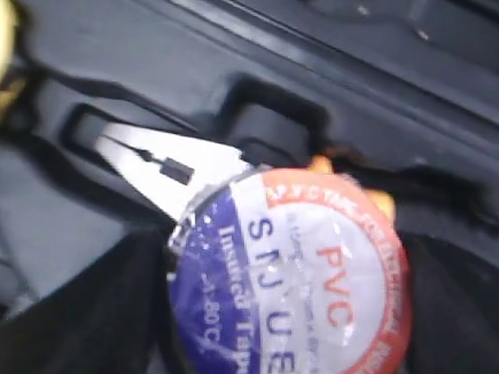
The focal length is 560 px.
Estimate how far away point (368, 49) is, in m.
0.156
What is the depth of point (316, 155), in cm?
16.5
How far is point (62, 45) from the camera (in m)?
0.155
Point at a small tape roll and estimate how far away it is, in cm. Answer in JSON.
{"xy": [313, 291], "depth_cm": 8.9}
